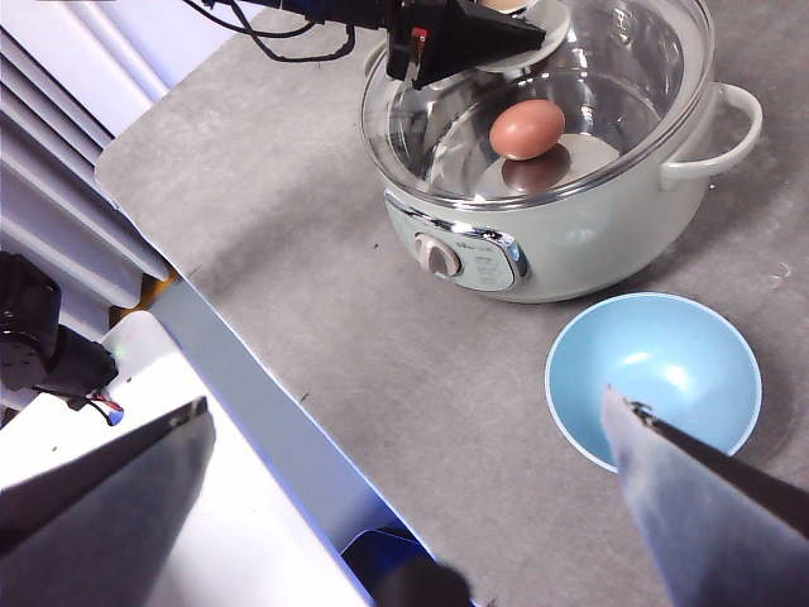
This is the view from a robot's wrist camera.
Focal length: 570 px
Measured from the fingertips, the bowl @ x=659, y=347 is 29.7 cm away.
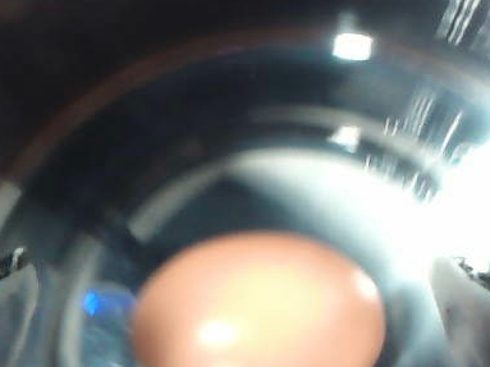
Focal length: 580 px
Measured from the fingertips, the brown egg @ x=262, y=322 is 2.7 cm away.
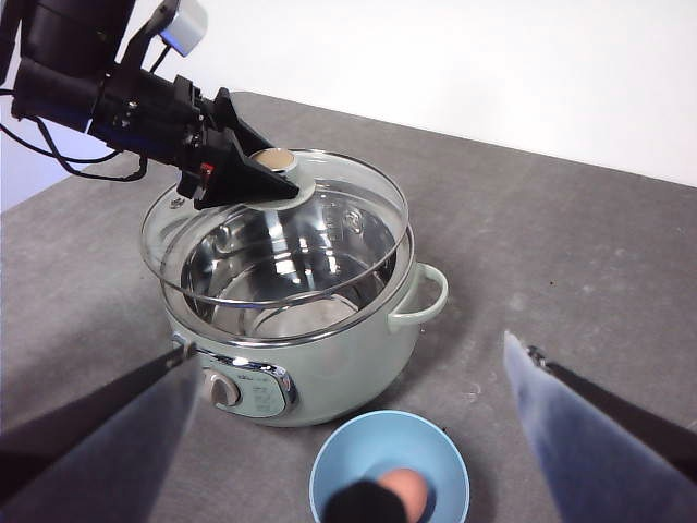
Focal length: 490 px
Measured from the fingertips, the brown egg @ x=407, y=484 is 29.6 cm away.
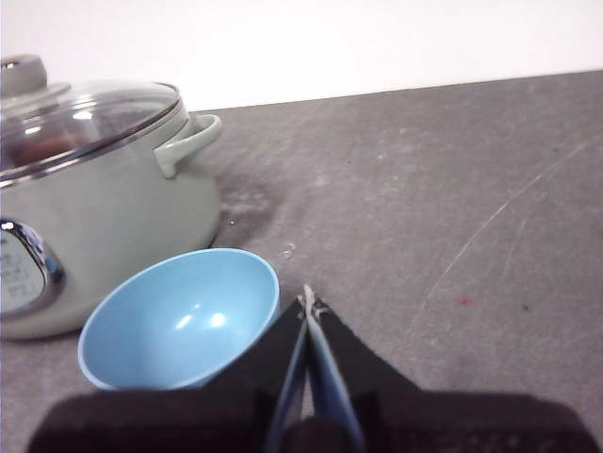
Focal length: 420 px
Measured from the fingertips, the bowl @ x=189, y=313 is 19.2 cm away.
